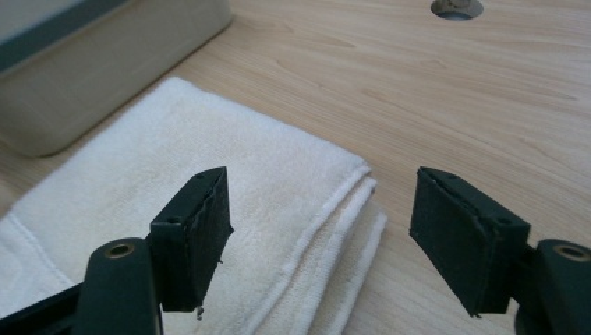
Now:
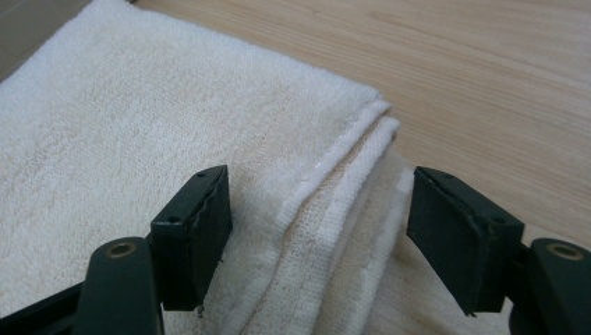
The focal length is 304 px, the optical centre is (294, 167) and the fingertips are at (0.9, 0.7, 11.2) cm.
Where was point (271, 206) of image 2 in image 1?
[294, 231]
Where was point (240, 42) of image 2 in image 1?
[272, 120]
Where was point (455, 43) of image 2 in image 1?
[424, 119]
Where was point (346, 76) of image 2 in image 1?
[344, 147]
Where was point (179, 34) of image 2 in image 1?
[229, 111]
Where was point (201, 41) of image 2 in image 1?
[245, 117]
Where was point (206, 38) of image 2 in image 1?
[248, 115]
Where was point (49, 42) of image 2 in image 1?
[138, 110]
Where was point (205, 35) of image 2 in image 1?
[248, 113]
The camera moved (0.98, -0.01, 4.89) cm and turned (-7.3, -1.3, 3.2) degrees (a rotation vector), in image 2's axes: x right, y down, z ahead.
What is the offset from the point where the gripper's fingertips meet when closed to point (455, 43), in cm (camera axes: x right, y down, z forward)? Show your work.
Same point in image 1: (424, 119)
Lens distortion: small
Without the rotation = (424, 119) rotated by (7.3, 1.3, -3.2) degrees = (432, 70)
Parallax in y = 70 - 43 = 27 px
Pixels from centre = 70 - 167 = -97 px
Depth = (focal length * move down - pixels from centre * move ahead) / parallax = (304 * (-0.01) - (-97) * 4.89) / 27 = (-3.04 - (-474.33)) / 27 = 471.29 / 27 = 17.5 cm
Right of the camera = (x - centre x) * depth / focal length = (455 - 294) * 17.5 / 304 = 9.3 cm
Down from the camera = (y - centre y) * depth / focal length = (43 - 167) * 17.5 / 304 = -7.1 cm
From the fingertips = (right, down, depth) - fingertips = (9.3, -7.1, 17.5) - (0.9, 0.7, 11.2) = (8.4, -7.8, 6.3) cm
If I closed now, would that point be between the fingertips? no
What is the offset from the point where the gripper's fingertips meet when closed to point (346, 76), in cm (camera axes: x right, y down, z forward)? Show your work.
Same point in image 1: (344, 147)
Lens distortion: small, but the shift is too small to rely on once the turn is undone
Depth by eye: about 16.7 cm
Right of the camera = (x - centre x) * depth / focal length = (346 - 294) * 16.7 / 304 = 2.9 cm
Down from the camera = (y - centre y) * depth / focal length = (76 - 167) * 16.7 / 304 = -5.0 cm
From the fingertips = (right, down, depth) - fingertips = (2.9, -5.0, 16.7) - (0.9, 0.7, 11.2) = (2.0, -5.7, 5.5) cm
If I closed now, would that point be between the fingertips? no
